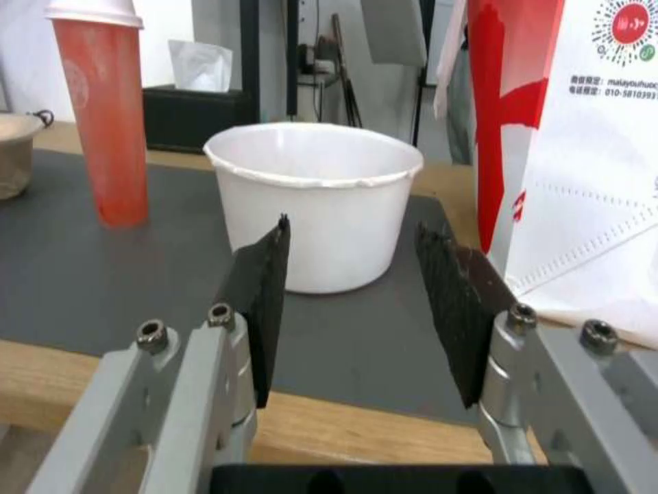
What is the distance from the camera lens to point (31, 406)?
22.1 centimetres

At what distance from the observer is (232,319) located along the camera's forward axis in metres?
0.081

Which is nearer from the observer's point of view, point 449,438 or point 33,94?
point 449,438

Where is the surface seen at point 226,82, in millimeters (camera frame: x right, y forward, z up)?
(-222, 708, 264)

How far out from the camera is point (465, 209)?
20.83 inches

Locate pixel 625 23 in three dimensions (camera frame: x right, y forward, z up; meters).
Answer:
(0.217, 0.242, 0.123)

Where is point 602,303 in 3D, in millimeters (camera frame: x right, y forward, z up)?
(232, 281, -36)

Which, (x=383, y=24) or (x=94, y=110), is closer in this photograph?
(x=94, y=110)

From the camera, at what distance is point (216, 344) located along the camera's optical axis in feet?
0.229

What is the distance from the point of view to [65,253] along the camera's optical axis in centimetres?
36.1

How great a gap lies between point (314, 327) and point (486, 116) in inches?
9.09

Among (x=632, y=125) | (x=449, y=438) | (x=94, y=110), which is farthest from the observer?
(x=94, y=110)

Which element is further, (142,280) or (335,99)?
(335,99)

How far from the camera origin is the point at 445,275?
0.111 meters

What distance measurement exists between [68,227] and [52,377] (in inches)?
9.21

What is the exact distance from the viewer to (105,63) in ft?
1.133

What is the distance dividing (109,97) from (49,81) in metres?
0.737

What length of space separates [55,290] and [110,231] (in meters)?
0.110

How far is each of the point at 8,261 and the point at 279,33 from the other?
3.681 ft

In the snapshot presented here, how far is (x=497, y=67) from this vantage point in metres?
0.310

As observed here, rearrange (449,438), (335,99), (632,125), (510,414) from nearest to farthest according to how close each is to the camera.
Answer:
1. (510,414)
2. (449,438)
3. (632,125)
4. (335,99)

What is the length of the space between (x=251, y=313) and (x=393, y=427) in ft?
0.533

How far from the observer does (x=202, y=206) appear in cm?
47.9
